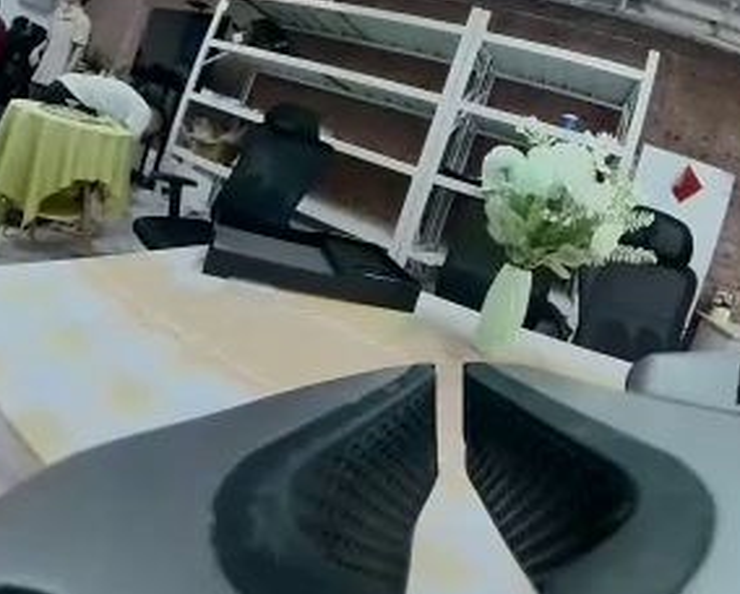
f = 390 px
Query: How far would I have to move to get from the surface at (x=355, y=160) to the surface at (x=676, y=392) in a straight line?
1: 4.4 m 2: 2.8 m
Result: 2: 2.8 m
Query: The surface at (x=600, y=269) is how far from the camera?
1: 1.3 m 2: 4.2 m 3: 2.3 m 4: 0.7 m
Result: 1: 1.3 m
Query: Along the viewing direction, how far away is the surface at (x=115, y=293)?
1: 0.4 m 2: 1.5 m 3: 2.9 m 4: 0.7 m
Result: 1: 0.4 m
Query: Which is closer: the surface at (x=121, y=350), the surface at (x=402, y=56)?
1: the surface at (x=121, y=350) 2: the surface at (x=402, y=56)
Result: 1: the surface at (x=121, y=350)
